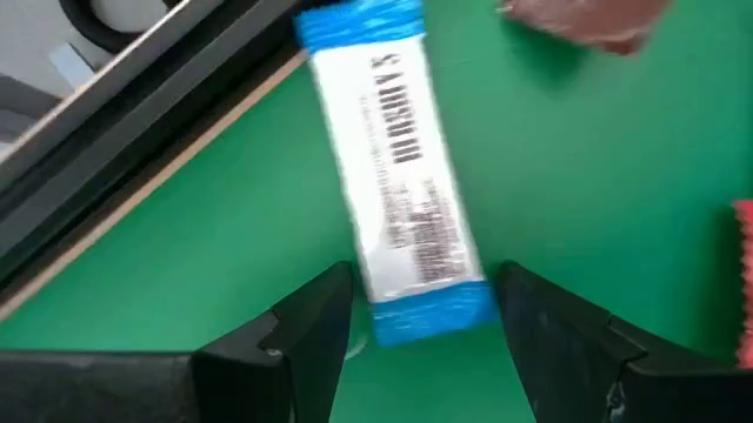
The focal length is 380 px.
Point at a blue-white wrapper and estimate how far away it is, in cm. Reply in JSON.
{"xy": [394, 176], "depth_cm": 10.3}
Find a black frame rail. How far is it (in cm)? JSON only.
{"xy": [142, 112], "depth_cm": 10.2}
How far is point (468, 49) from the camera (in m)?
0.114
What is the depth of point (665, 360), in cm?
5.5
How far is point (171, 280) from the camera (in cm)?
11.2
